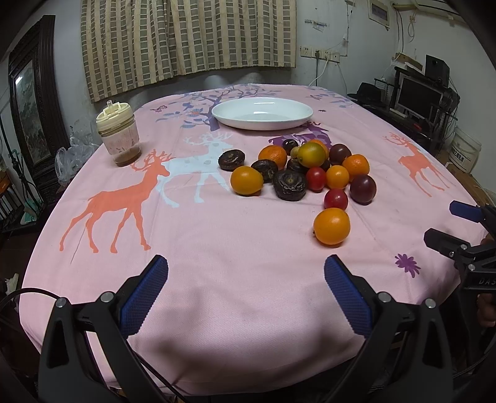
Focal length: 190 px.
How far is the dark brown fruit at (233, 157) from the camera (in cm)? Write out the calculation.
Actual size ≈ 4.4 cm
Edges: (219, 166), (243, 152)
Size in pixels = sqrt((243 - 219)^2 + (166 - 152)^2) = 28 px
Distance from the camera = focal length * actual size / size in pixels = 190 * 4.4 / 28 = 29.9 cm
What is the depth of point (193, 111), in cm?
53.6
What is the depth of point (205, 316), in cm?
13.4
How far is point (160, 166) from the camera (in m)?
0.31
